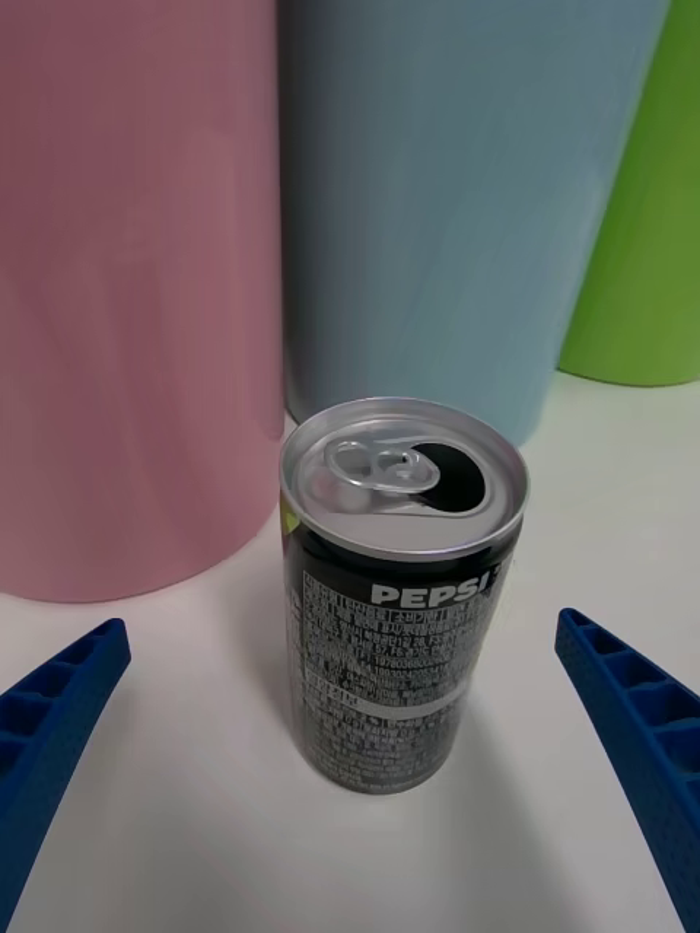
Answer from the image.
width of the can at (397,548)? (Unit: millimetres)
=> 47mm.
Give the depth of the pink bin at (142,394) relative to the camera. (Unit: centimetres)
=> 17.4cm.
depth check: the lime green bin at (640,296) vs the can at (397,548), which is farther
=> The lime green bin.
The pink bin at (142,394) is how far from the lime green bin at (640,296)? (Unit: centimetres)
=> 28.6cm.
